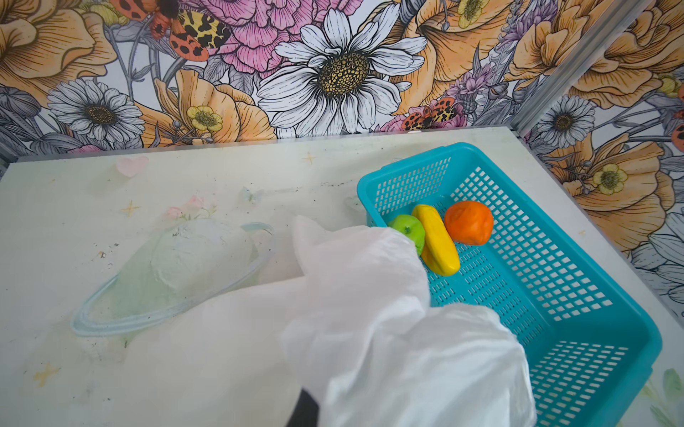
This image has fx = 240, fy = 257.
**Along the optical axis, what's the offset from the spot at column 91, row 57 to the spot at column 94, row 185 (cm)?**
The spot at column 94, row 185 sits 5.9cm further back.

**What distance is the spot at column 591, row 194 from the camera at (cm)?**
The depth is 59.1cm.

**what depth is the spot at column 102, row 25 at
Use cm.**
33.9cm.

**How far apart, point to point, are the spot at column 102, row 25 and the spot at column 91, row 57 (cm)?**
Straight line: 5.5cm.

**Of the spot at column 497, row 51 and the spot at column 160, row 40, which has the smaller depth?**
Looks like the spot at column 160, row 40.

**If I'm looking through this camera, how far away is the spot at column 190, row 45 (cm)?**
Depth: 38.3cm.

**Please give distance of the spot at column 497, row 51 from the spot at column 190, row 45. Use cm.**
My estimate is 60.6cm.

